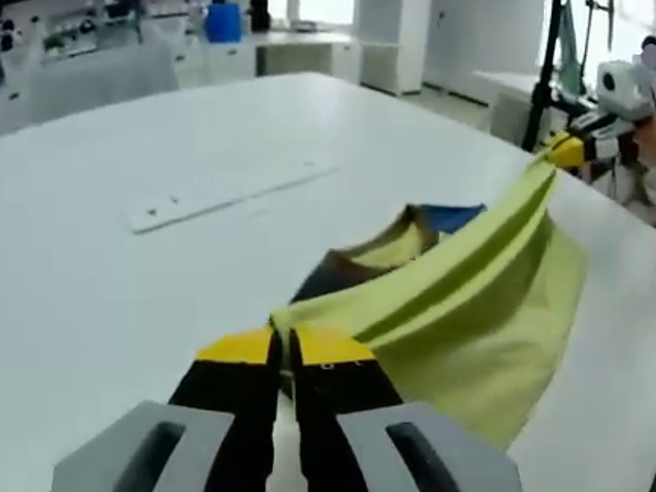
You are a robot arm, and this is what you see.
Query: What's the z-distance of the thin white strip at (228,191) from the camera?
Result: About 38.0 centimetres from the camera.
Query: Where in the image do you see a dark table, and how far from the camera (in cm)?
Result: This image doesn't seem to have a dark table in it.
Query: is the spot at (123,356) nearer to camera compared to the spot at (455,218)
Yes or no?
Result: Yes
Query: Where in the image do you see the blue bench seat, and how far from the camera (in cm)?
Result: No blue bench seat in view, so I can't say.
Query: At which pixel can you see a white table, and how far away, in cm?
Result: (14,276), 21.1 centimetres
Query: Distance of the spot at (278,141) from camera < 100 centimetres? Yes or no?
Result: Yes
